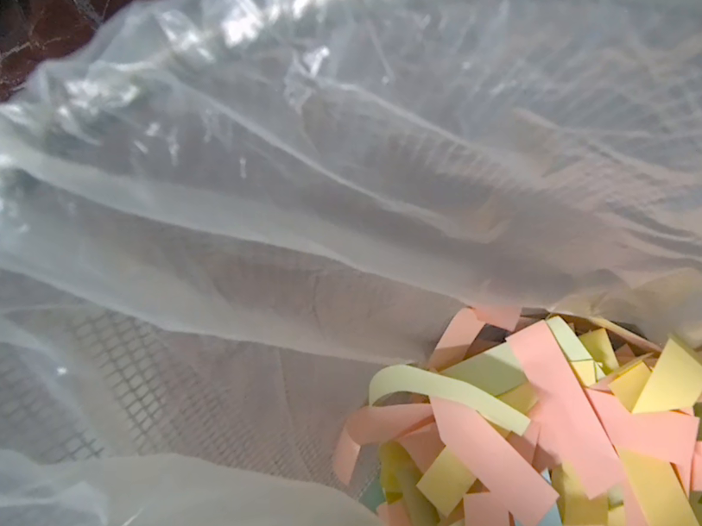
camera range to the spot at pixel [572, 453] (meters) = 0.237
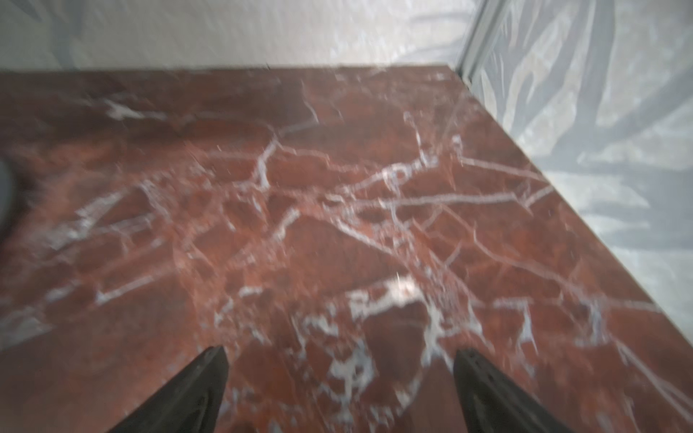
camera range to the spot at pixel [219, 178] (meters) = 0.221
